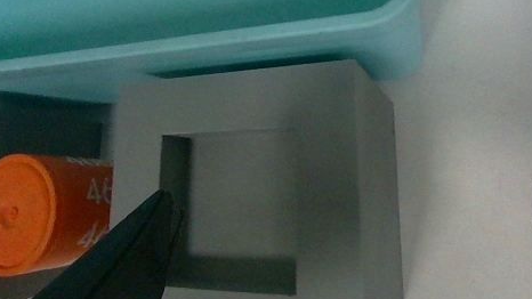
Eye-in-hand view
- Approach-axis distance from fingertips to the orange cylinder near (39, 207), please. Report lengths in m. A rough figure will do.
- 0.05 m.
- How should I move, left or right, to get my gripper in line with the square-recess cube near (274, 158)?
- Left.
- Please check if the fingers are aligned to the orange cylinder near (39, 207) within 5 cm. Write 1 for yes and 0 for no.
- 0
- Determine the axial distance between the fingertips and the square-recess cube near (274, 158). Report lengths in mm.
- 45 mm.
